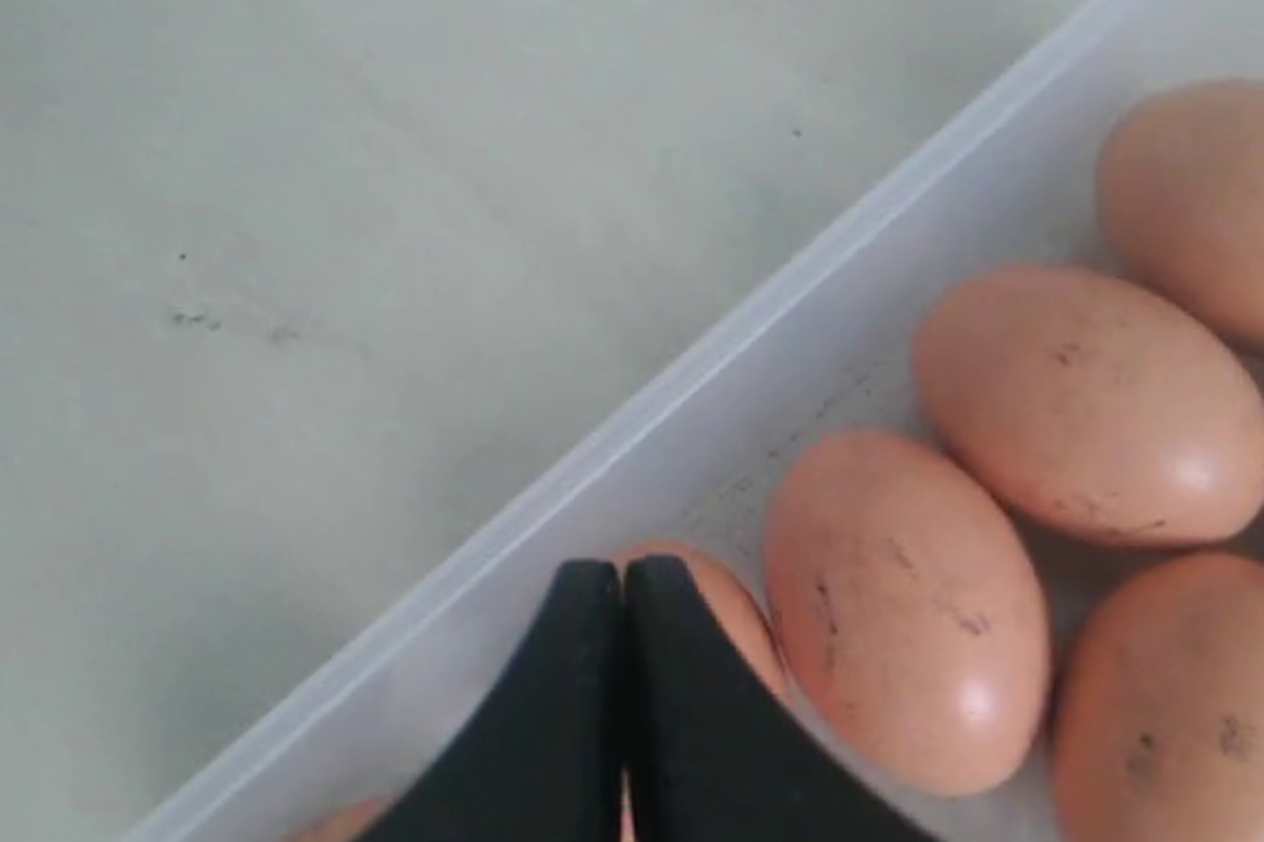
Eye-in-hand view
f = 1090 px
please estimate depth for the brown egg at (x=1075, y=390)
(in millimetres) Approx. 164mm
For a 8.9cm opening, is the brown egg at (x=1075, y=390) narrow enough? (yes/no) Yes
